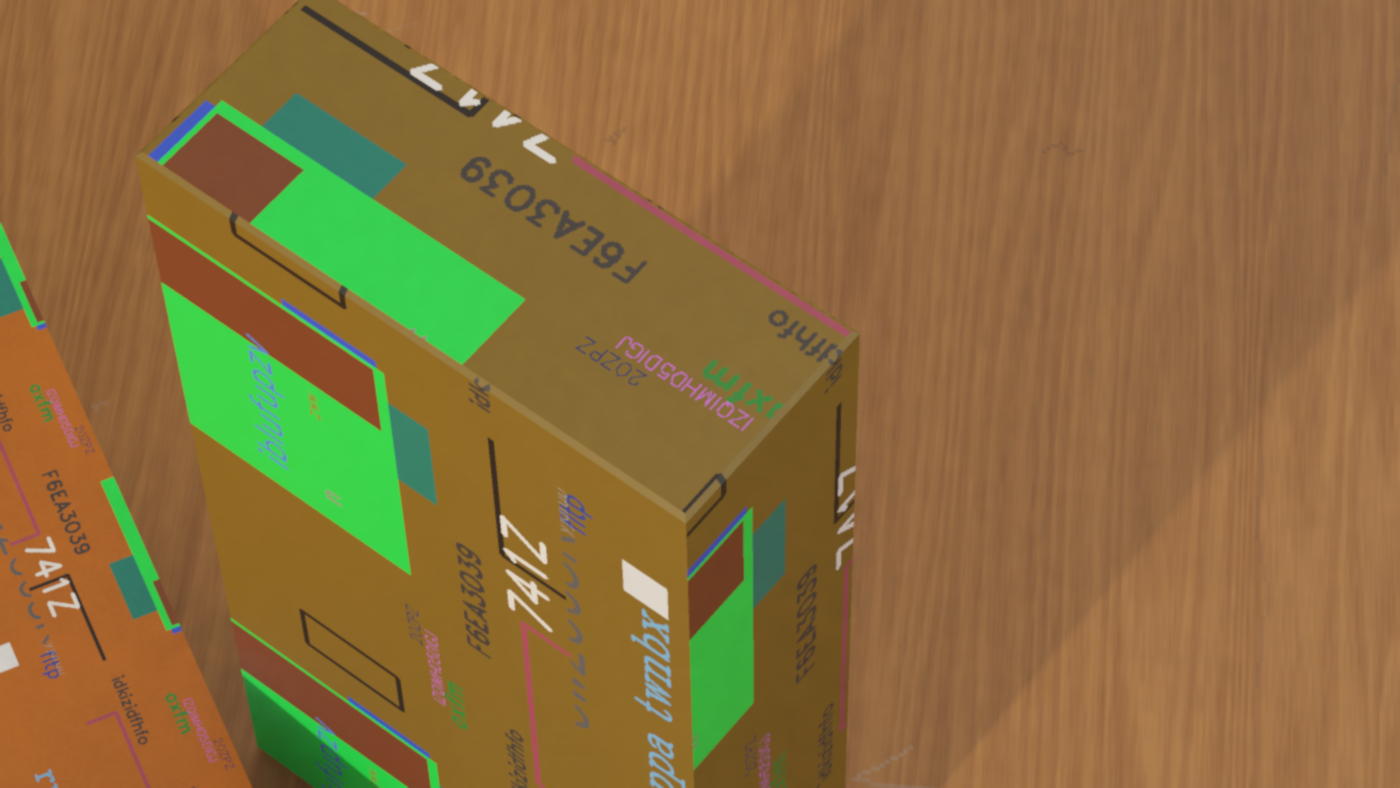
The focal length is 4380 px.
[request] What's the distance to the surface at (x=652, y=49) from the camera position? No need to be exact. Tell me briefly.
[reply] Somewhere near 84 centimetres.
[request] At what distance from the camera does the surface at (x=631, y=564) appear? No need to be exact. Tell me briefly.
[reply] 60 centimetres, roughly.
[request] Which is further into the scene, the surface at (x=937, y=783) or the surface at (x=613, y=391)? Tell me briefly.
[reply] Farther: the surface at (x=937, y=783)
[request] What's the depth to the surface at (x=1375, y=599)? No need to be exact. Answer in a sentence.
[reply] It's roughly 77 centimetres from the lens.
